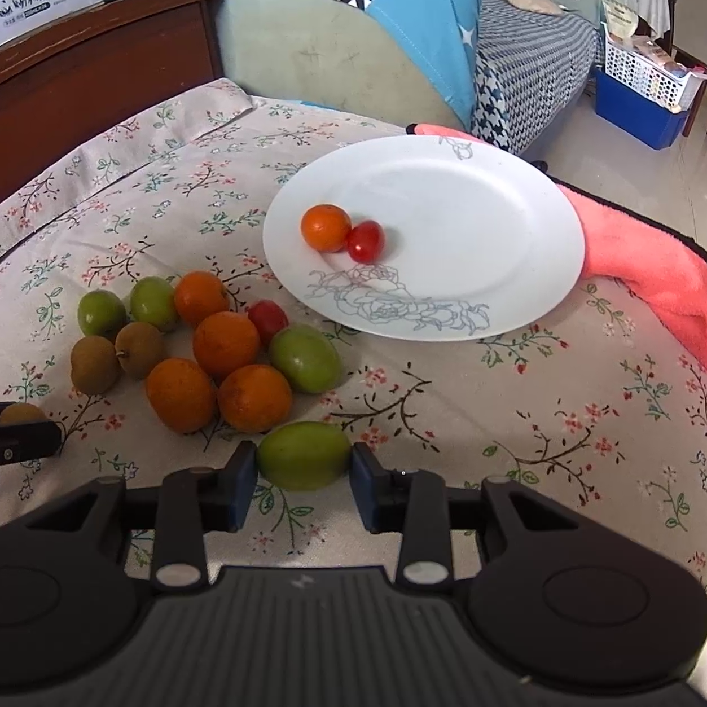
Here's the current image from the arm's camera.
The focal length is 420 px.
* **the cherry tomato @ (364, 239) width, estimated:** 22mm
* **which farther the green fruit @ (305, 456) vs the cherry tomato @ (364, 239):** the cherry tomato
